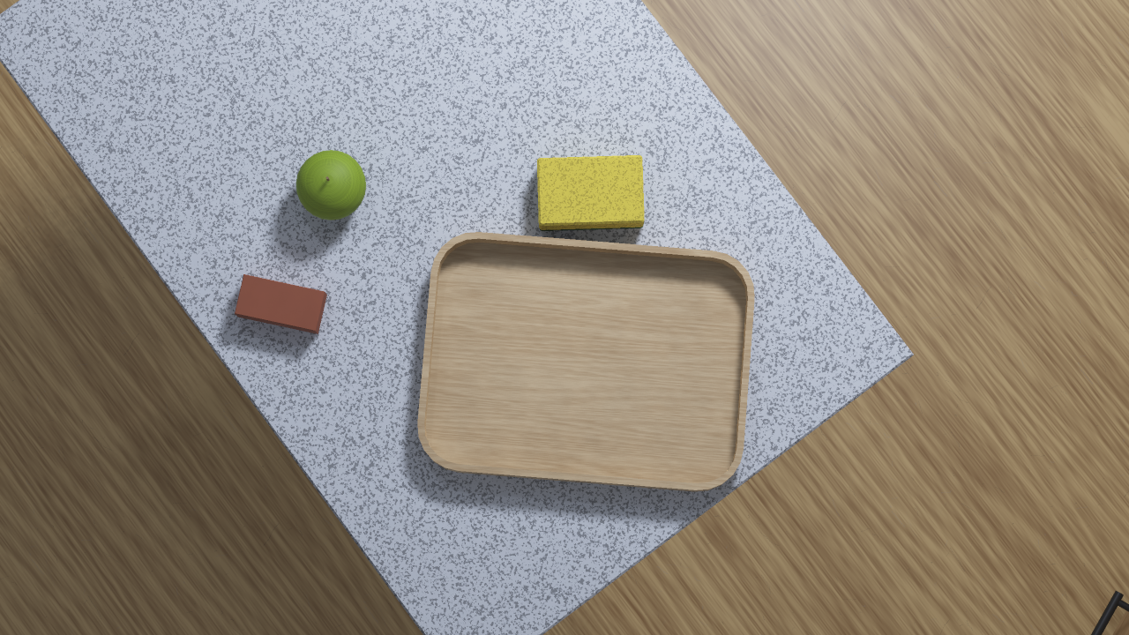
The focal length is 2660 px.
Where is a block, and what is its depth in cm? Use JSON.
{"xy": [280, 303], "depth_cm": 248.3}
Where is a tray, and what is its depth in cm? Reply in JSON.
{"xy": [586, 362], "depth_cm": 249.9}
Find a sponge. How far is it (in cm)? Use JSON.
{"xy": [590, 192], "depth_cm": 248.4}
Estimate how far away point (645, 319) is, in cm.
250.4
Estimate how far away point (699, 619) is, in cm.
320.1
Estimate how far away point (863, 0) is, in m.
3.29
